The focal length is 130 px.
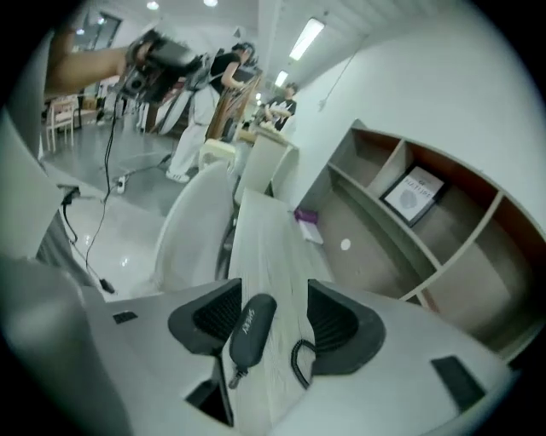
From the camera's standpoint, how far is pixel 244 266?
1.220 ft

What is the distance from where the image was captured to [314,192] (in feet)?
2.305

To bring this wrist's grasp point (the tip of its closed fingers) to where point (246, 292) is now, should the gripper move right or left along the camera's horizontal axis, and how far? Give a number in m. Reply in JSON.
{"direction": "left", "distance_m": 0.065}

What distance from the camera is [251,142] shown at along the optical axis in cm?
155.1

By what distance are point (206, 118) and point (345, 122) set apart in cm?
117.4

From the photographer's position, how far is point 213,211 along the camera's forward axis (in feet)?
1.238

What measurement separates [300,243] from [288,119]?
6.531ft

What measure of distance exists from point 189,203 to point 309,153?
1189 millimetres

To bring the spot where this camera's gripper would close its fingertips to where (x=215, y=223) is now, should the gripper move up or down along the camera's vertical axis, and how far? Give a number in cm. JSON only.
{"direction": "up", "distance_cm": 3.5}

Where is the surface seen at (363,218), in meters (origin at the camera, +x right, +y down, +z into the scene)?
(0.373, 0.002, 0.477)

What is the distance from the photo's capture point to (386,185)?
1.151 feet

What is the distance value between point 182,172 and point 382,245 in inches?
64.28

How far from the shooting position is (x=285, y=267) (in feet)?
1.441

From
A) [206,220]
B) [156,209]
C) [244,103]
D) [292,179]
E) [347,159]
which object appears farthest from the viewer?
[244,103]

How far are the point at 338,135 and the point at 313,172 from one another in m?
0.337

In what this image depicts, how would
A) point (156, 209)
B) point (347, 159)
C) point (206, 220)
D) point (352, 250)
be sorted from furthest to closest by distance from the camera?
point (156, 209), point (347, 159), point (352, 250), point (206, 220)

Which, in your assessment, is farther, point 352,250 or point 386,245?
point 352,250

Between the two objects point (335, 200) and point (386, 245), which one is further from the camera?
point (335, 200)

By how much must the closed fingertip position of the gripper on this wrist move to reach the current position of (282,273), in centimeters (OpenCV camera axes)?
(3.8, 13.6, 30.7)

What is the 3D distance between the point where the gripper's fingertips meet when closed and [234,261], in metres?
0.297

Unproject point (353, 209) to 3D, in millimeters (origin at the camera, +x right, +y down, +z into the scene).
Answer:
(364, -36, 533)

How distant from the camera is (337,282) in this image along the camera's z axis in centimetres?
48.8

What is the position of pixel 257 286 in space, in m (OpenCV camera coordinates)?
(-0.047, 0.196, 0.341)

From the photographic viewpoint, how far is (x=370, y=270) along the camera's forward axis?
38.2 cm

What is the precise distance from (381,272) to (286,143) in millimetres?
1034

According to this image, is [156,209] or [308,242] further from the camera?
[156,209]

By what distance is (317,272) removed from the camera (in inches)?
19.08
